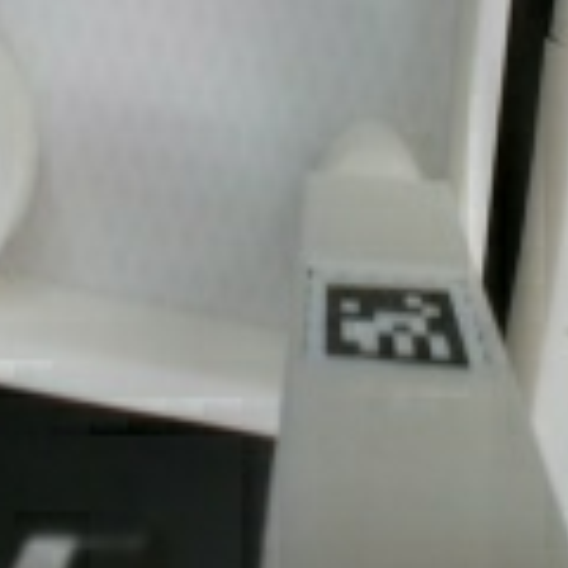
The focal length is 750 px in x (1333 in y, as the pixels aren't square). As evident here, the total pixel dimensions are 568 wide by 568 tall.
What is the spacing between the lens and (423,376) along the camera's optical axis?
0.100 metres

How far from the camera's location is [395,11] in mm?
190

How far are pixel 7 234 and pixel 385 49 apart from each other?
98 mm

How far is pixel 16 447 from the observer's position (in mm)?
218

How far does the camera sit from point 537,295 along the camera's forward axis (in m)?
0.180

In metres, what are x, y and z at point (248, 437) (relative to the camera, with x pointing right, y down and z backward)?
(-0.010, 0.024, -0.214)

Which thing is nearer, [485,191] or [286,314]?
[485,191]

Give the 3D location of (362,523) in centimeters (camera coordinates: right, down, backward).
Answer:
(0.8, 1.4, -7.7)

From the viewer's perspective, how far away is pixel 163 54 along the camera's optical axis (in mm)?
197

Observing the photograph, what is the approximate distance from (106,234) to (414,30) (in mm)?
87

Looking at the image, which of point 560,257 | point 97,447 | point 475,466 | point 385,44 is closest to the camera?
point 475,466

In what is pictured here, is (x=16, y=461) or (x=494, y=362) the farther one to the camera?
(x=16, y=461)

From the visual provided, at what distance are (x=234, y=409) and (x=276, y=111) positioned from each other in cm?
4.6

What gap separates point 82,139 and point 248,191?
43 mm

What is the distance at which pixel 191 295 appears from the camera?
0.207m

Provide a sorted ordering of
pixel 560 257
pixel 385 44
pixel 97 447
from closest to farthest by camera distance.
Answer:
pixel 560 257 < pixel 385 44 < pixel 97 447

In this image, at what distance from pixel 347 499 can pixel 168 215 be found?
0.131m

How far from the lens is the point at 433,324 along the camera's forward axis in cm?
11.3

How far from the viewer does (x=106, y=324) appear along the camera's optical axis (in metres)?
0.196

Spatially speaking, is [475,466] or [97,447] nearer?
[475,466]

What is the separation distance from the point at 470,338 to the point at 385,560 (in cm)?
4.3

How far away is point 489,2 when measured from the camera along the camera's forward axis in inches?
6.32

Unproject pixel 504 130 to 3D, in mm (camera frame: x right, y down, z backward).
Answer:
(59, -23, -194)
